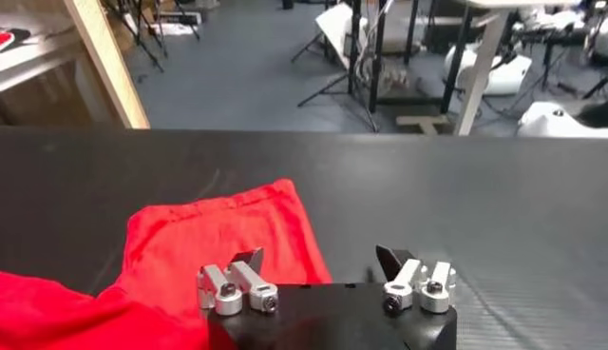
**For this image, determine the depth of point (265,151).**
around 13.8 inches

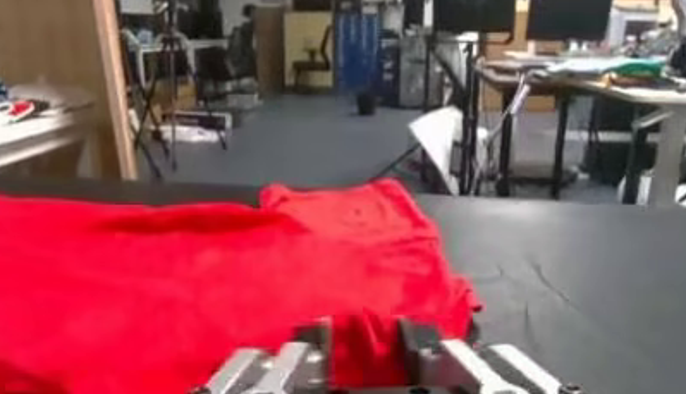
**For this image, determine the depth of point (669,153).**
around 58.5 inches

